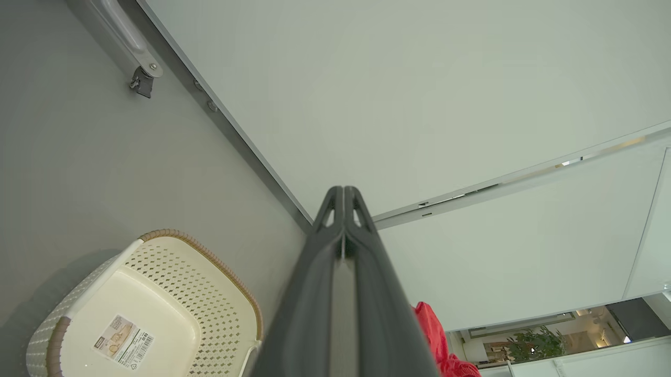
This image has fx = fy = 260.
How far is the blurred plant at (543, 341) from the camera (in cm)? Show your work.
Actual span ~ 69.8 cm
Endpoints: (508, 348), (564, 338)
Span in the image = sqrt((564 - 508)**2 + (348 - 338)**2) = 57 px
Distance from the camera = focal length * actual span / span in the image = 260 * 69.8 / 57 = 318.4 cm
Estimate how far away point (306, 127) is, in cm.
74.7
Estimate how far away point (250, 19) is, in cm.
58.9
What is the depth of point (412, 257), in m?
1.068
